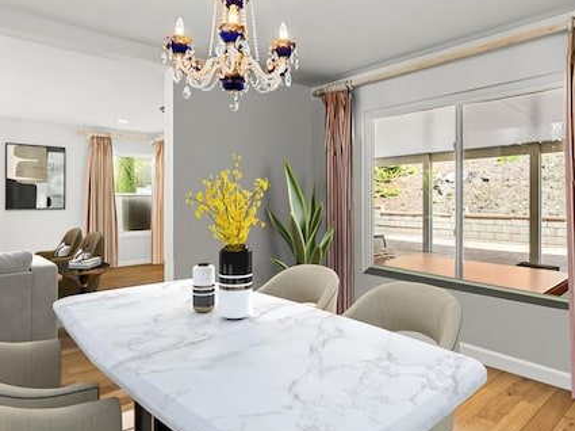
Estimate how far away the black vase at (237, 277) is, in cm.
159.1
